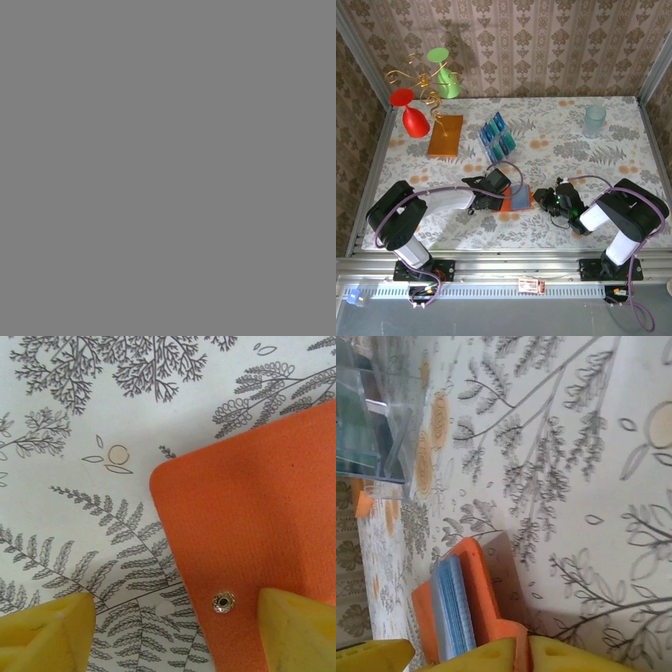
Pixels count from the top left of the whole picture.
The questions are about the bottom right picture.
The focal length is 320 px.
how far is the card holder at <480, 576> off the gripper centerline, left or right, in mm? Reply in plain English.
In the left-right direction, the card holder at <480, 576> is displaced from the claw by 15 mm to the left.
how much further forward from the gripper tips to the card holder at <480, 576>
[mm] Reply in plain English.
The forward offset of the card holder at <480, 576> from the gripper's fingertips along the approach axis is 27 mm.
